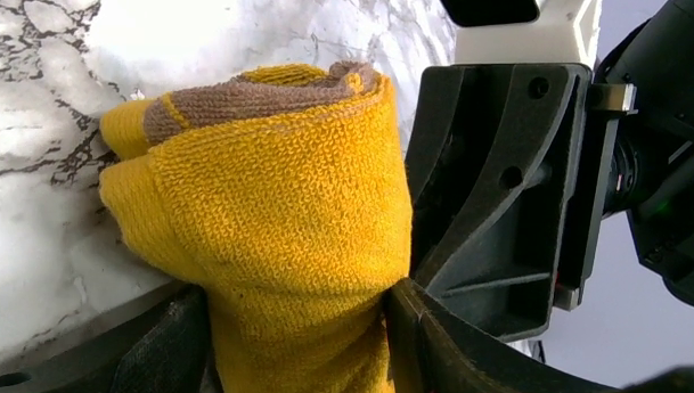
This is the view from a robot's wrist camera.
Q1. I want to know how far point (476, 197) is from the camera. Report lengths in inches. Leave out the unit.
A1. 7.1

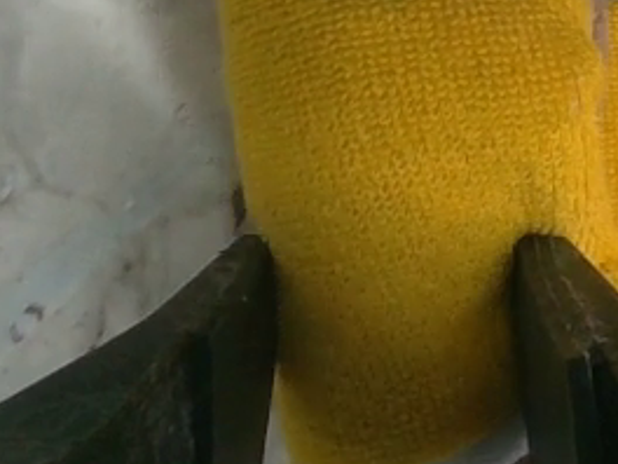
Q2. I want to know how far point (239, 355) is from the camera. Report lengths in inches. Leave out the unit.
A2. 4.6

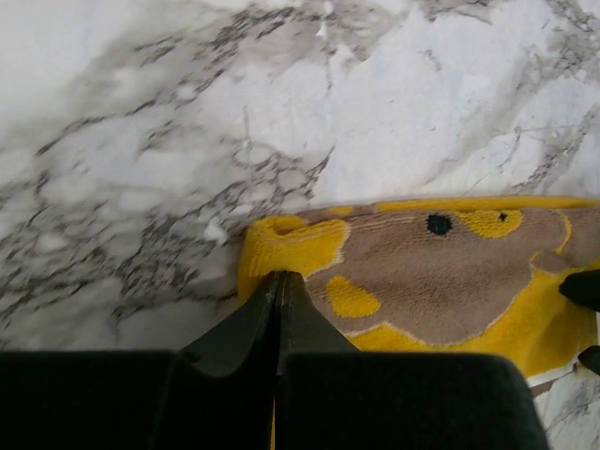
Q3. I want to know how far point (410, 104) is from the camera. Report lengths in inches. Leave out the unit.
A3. 7.2

